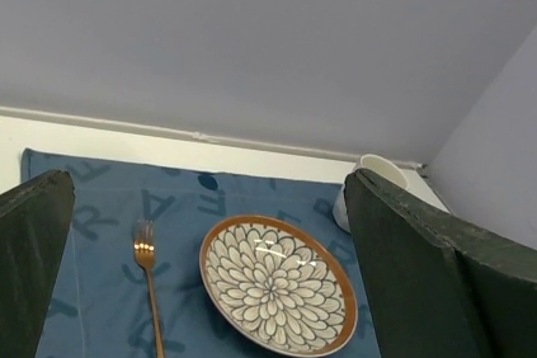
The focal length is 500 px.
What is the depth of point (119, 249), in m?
0.581
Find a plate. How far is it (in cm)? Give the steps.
Location: (279, 287)
Opposite edges: (210, 230), (346, 343)
Size in pixels = √((346 − 210)² + (343 − 230)²) = 177 px
Physical size ≈ 20.5 cm
Depth = focal length × physical size / size in pixels = 500 × 20.5 / 177 = 57.9 cm
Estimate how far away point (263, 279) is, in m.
0.620
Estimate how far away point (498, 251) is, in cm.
8.2
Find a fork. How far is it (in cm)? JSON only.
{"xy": [144, 230], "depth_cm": 61.6}
